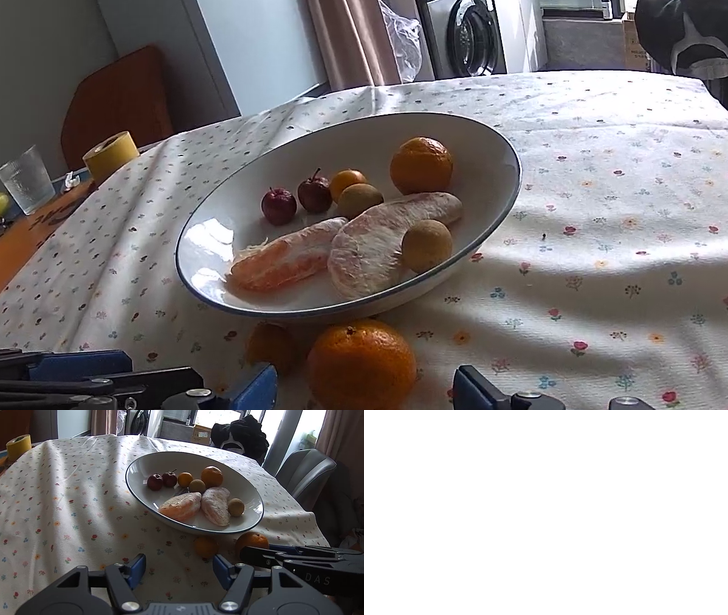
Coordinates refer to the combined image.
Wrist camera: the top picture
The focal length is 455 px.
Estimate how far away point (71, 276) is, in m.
0.357
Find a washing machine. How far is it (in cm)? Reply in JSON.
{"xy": [464, 23], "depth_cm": 164.6}
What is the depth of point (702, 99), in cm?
32.1
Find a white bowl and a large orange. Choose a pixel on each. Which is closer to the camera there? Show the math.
White bowl: at (497, 147), depth ≈ 25.2 cm
Large orange: at (361, 368), depth ≈ 16.1 cm
Depths: 16.1 < 25.2
Closer to the camera: large orange
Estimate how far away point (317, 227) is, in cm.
25.0
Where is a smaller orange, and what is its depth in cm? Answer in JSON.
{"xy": [270, 346], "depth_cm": 20.2}
